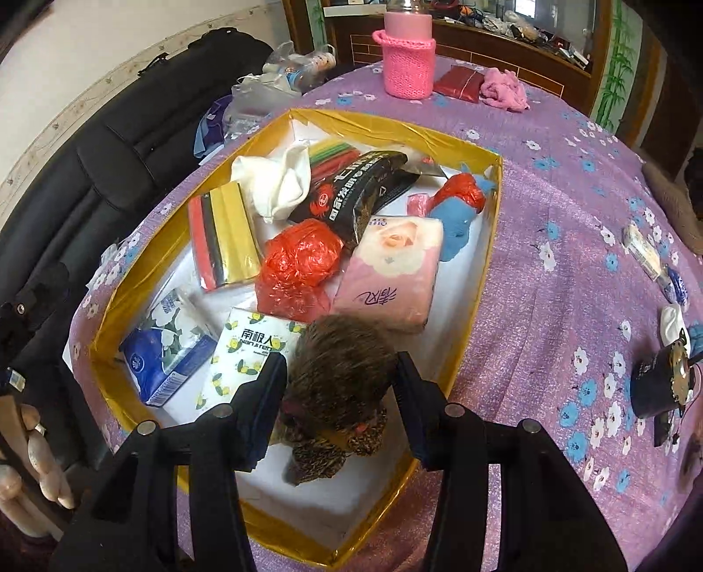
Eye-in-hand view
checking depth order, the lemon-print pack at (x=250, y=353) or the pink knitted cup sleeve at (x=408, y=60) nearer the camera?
It's the lemon-print pack.

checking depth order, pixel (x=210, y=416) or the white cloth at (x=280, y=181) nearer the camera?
It's pixel (x=210, y=416).

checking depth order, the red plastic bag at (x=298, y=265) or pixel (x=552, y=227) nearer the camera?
It's the red plastic bag at (x=298, y=265).

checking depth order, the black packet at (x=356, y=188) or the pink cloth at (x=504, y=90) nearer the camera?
It's the black packet.

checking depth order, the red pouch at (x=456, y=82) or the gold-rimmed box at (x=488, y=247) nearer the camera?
It's the gold-rimmed box.

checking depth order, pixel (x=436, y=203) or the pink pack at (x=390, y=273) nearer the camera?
It's the pink pack at (x=390, y=273).

